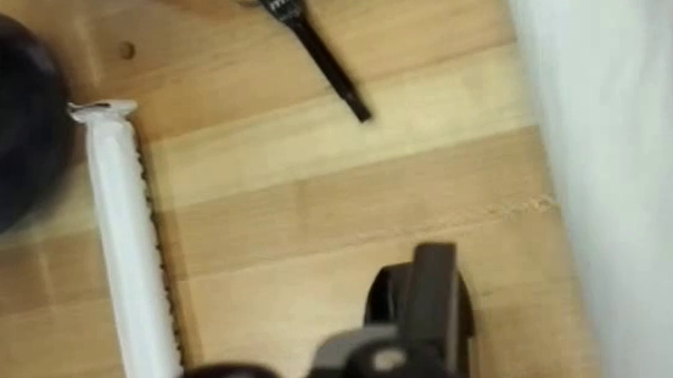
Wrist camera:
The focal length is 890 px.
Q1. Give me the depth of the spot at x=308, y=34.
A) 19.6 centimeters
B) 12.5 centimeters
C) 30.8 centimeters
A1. C) 30.8 centimeters

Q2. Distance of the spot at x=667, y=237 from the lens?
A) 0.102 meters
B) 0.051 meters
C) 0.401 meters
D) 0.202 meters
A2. D) 0.202 meters

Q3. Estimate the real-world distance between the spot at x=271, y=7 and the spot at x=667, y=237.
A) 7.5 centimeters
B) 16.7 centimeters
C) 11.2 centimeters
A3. B) 16.7 centimeters

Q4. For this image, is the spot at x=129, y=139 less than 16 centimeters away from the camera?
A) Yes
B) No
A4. B) No

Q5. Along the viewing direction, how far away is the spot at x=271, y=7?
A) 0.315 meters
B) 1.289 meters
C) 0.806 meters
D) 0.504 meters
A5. A) 0.315 meters

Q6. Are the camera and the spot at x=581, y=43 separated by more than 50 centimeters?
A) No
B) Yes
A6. A) No

